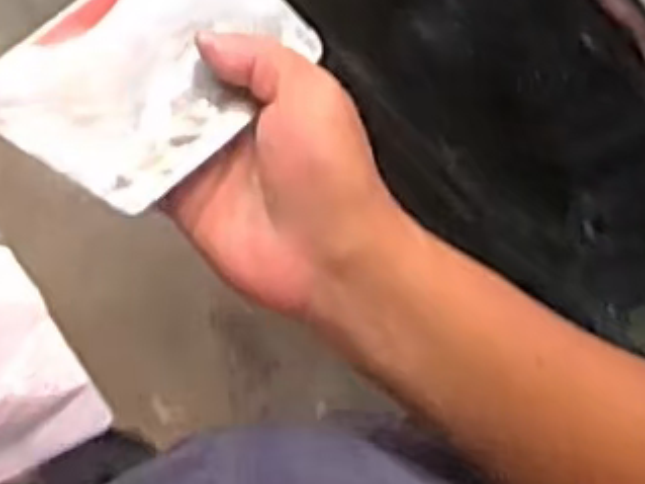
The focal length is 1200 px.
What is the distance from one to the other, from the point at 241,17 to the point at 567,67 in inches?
23.27

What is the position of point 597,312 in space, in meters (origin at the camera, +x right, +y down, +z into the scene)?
(0.265, 0.068, 1.180)

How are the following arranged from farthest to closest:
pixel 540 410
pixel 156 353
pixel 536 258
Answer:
pixel 156 353 > pixel 536 258 > pixel 540 410

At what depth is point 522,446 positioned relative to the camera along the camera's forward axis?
1.561 feet

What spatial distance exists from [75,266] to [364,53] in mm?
561

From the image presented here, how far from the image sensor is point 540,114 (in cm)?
109.7

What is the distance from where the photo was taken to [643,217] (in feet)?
3.59

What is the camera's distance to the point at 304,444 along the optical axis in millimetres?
512

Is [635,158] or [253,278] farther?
[635,158]

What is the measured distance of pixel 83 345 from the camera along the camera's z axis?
1540 millimetres

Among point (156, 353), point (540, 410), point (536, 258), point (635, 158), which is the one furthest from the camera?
point (156, 353)

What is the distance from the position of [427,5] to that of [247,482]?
0.70 m

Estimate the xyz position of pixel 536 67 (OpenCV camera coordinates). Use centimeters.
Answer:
(18.9, -15.4, 107.3)

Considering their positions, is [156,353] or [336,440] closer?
[336,440]

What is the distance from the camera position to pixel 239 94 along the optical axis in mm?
505

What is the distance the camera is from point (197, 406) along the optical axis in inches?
59.61

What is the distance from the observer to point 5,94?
19.74 inches

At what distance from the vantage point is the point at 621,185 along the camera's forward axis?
1089 millimetres

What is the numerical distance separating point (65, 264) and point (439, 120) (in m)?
0.59

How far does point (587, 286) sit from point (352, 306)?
2.361 feet

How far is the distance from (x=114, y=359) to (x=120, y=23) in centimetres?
104.9

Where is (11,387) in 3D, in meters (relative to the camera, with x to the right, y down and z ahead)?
(-0.112, 0.052, 0.429)

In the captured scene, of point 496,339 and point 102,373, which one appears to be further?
point 102,373
